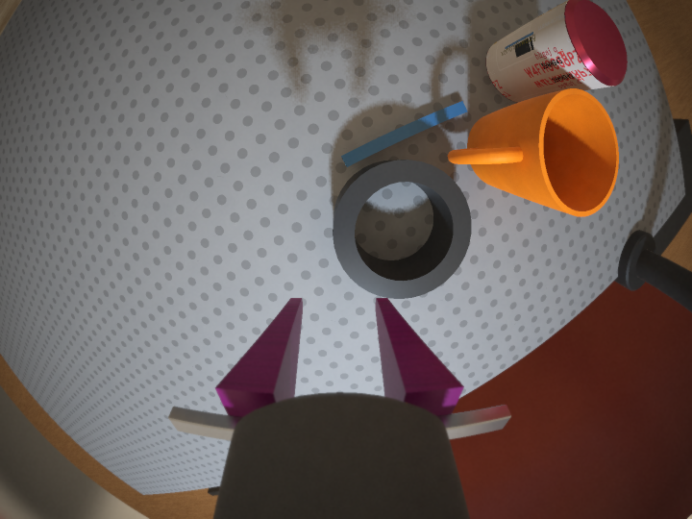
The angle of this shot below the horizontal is 71°.
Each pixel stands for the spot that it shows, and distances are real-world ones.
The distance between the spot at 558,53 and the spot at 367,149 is 0.17 metres.
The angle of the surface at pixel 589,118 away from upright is 1°.
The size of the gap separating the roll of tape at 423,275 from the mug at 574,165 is 0.01 metres.
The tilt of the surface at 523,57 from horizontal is 90°.
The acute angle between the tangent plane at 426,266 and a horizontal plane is 90°.
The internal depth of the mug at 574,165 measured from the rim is 0.11 metres.
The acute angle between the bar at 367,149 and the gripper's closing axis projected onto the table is 28°.
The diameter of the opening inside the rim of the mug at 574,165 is 0.08 metres.
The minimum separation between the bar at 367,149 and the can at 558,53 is 0.04 metres.
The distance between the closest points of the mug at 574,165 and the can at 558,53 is 0.01 metres.
